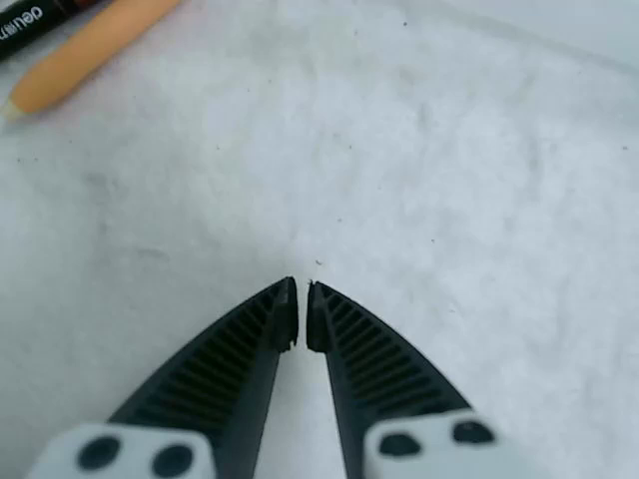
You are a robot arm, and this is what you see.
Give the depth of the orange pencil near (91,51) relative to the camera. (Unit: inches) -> Around 6.2 inches.
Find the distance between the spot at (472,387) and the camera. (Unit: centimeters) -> Around 16.4 centimeters.
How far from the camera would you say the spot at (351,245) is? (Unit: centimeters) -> Around 16.9 centimeters.
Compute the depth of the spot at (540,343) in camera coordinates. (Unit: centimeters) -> Around 17.0 centimeters.
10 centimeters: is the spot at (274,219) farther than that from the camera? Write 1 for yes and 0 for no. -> 1
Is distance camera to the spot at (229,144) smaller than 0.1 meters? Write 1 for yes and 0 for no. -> 0
